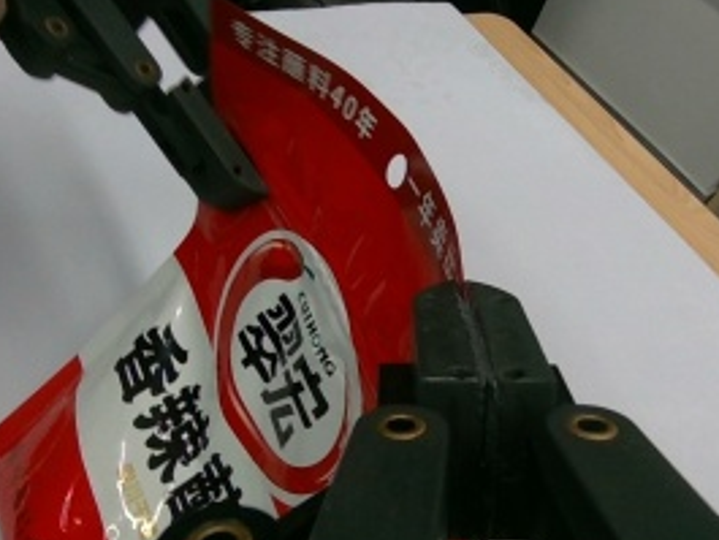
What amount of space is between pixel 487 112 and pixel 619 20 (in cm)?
124.3

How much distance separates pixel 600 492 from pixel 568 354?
0.974 feet

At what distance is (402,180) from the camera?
141mm

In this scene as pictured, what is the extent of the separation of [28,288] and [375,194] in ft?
0.745

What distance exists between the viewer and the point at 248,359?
0.182 meters

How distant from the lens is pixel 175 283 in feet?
0.697

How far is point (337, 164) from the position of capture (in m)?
0.163

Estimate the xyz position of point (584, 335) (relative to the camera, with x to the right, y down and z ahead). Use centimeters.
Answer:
(13.7, 4.0, 34.8)

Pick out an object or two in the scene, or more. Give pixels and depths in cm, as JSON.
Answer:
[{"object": "packet", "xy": [242, 362], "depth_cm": 18.4}]

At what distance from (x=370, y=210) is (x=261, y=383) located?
64 millimetres

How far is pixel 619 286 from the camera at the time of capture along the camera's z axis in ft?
1.244

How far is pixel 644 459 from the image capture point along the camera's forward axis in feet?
0.201

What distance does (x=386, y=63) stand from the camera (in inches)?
19.56

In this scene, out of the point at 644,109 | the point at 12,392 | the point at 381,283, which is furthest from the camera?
the point at 644,109

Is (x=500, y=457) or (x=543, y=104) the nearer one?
(x=500, y=457)

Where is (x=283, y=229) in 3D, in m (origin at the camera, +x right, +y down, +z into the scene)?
(-0.022, -0.012, 0.177)

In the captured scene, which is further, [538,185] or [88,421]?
[538,185]

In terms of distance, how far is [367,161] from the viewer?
0.503ft
